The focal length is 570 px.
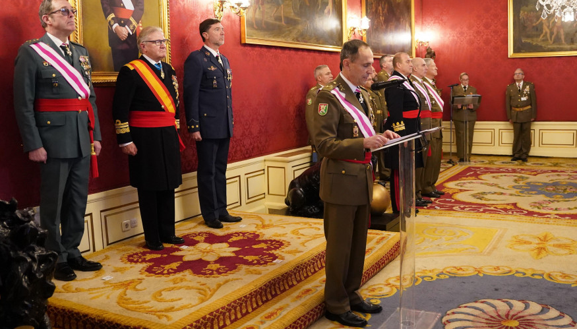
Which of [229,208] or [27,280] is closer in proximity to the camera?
[27,280]

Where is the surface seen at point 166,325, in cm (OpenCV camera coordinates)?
(-58, 76, 272)

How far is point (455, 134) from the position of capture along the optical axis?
1041cm

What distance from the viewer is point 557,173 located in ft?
26.8

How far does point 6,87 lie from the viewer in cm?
358

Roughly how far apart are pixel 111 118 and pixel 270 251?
156 centimetres

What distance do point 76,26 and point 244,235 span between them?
1930 mm

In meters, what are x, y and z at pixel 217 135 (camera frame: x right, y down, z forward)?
(-0.58, -0.24, 4.74)

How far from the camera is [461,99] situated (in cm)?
935

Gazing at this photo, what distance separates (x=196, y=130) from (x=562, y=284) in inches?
113

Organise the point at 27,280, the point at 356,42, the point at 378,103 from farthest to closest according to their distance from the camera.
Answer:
the point at 378,103
the point at 356,42
the point at 27,280

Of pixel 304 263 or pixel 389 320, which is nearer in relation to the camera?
pixel 389 320

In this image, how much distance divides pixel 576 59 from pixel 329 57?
16.4 feet

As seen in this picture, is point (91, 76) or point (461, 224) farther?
point (461, 224)

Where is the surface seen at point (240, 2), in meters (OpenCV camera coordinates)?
(-0.45, -1.53, 5.39)

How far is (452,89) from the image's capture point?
10328 millimetres

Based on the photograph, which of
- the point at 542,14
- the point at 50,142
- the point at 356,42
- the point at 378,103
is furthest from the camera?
the point at 542,14

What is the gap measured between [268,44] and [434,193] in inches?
102

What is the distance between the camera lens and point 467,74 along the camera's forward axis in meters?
10.8

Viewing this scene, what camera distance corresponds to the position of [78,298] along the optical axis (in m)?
3.11

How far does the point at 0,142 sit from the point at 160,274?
128 centimetres

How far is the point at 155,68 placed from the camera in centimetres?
407

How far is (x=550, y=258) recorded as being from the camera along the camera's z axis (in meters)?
4.22
